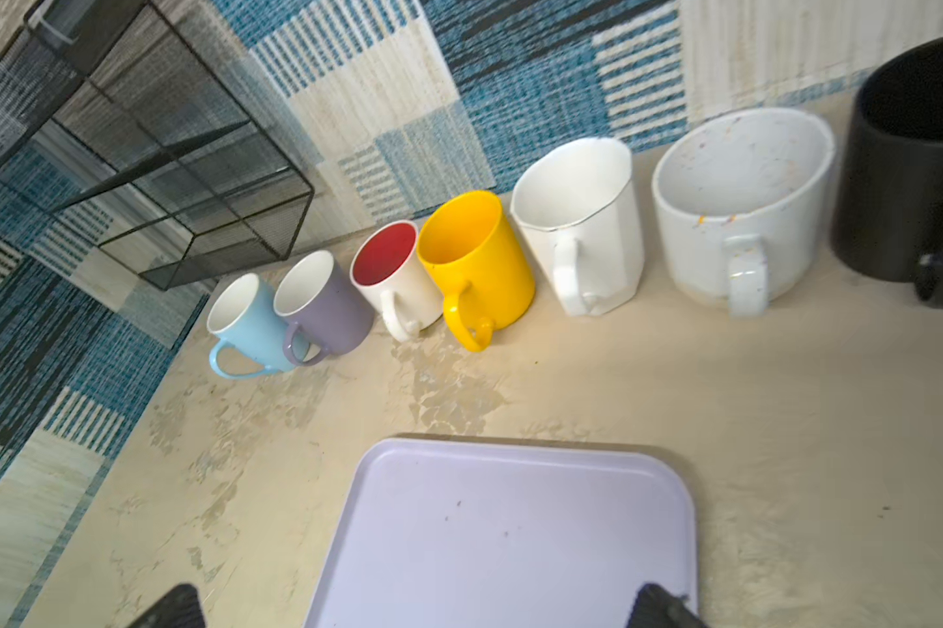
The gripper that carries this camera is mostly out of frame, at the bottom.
<question>Is the black mug at (x=938, y=180) located on the left relative to the gripper in this image? Return a boolean.</question>
<answer>False</answer>
<question>How much should the end effector move right or left, up or down, and forward or back to get to the plain white mug at (x=574, y=199)?</question>
<answer>13.0cm to the right, 3.9cm up, 30.7cm forward.</answer>
<question>distance gripper fingertips→the lilac tray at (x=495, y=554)?</question>
<answer>24.1cm.</answer>
<question>In the gripper's frame, where vertically is the black mug at (x=938, y=180) compared with the gripper's line of pointing?</question>
<answer>6.6cm up.</answer>
